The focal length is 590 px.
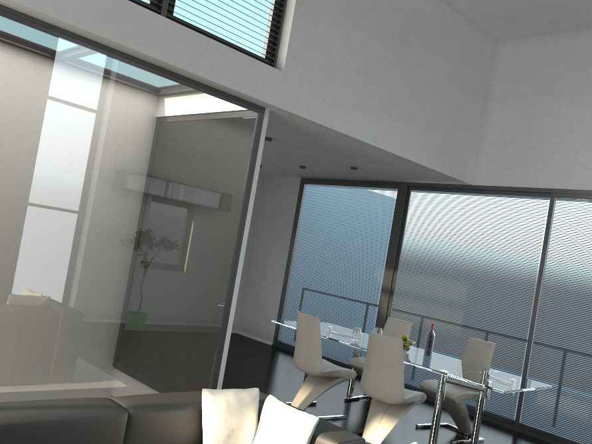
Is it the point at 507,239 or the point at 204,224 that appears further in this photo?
the point at 507,239

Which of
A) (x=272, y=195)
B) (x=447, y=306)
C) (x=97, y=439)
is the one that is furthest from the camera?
(x=272, y=195)

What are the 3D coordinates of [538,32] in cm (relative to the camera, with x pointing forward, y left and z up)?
(689, -280, 219)

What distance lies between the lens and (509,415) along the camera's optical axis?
6.53 metres

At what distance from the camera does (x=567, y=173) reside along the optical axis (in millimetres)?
6510

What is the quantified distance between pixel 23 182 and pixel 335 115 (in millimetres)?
2805

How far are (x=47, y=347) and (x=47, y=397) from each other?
342 millimetres

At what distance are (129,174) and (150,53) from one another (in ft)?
2.81

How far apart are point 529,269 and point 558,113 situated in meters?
1.78

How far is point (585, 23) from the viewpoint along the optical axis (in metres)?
6.48

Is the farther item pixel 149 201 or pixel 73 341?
pixel 149 201

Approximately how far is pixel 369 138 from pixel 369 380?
91.4 inches

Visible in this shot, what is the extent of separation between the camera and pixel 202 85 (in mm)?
4612

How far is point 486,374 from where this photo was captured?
5271 mm

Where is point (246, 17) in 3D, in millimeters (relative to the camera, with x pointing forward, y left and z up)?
(4876, 408, 1675)

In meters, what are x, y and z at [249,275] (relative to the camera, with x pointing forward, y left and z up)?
(9.96, 0.79, -0.89)

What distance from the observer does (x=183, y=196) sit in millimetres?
4581

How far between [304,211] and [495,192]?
3140 mm

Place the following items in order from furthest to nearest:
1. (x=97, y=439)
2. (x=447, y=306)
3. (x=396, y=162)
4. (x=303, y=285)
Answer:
(x=303, y=285) > (x=447, y=306) > (x=396, y=162) > (x=97, y=439)

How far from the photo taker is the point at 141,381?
14.6 ft

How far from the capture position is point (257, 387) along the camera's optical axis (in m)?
6.43

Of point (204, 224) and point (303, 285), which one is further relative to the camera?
point (303, 285)

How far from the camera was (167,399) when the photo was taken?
3049 millimetres
